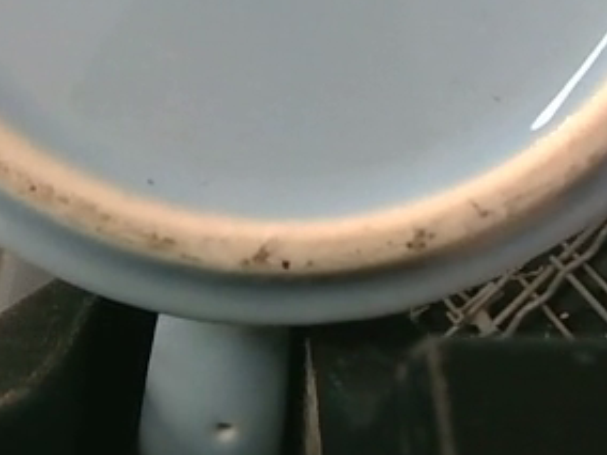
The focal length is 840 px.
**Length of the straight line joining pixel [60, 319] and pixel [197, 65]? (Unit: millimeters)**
32 mm

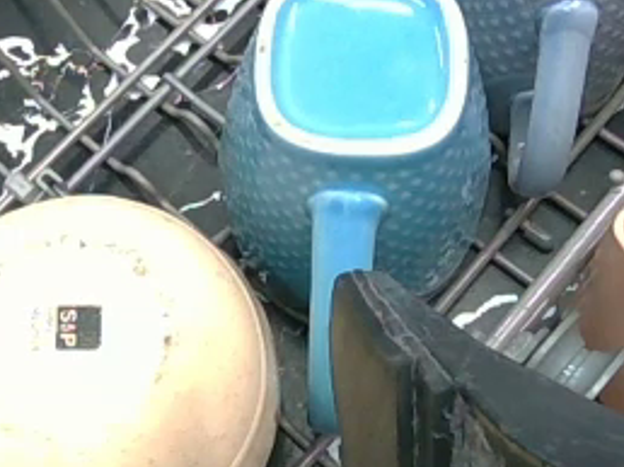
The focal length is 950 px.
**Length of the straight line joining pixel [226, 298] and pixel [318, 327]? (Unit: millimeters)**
25 mm

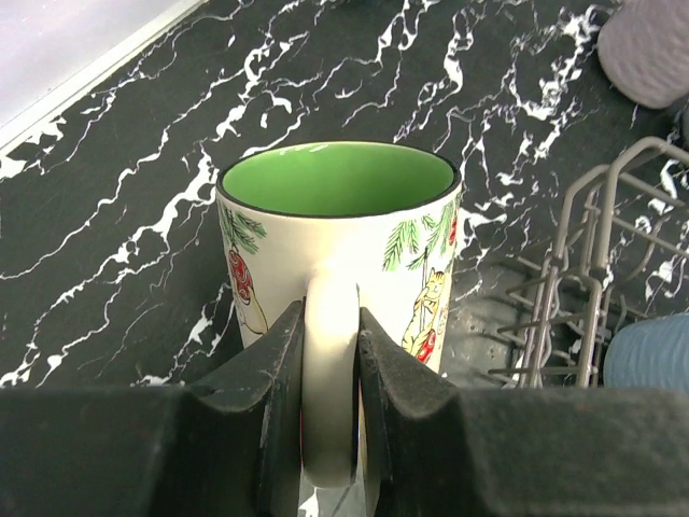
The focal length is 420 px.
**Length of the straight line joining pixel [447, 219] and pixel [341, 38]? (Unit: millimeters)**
244 mm

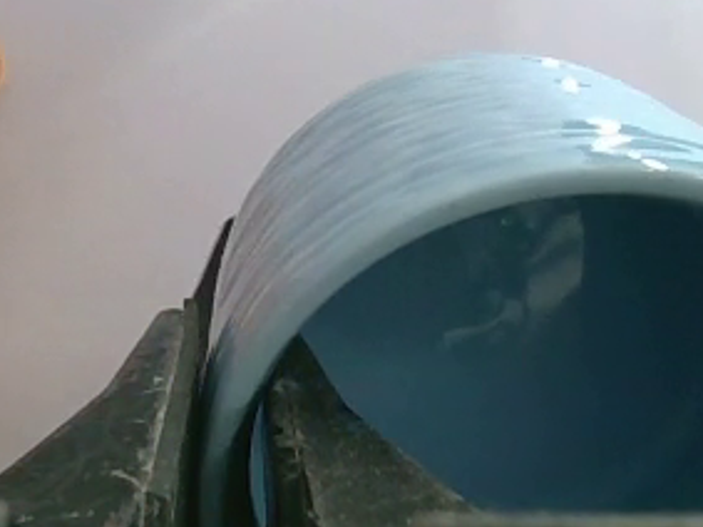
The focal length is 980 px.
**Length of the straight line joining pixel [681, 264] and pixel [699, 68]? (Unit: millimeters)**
614 mm

